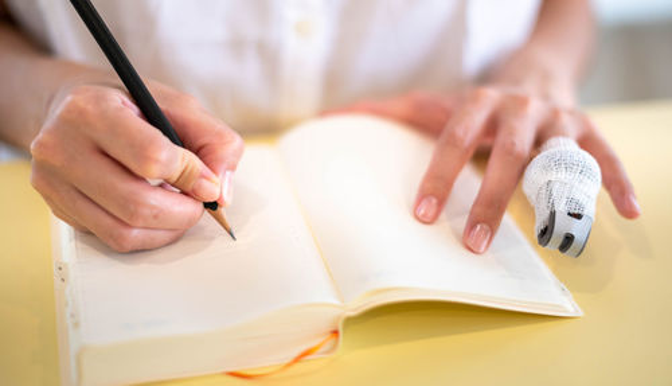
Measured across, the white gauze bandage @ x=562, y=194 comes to 36 mm.
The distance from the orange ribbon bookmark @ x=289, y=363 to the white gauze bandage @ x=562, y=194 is 155 mm.
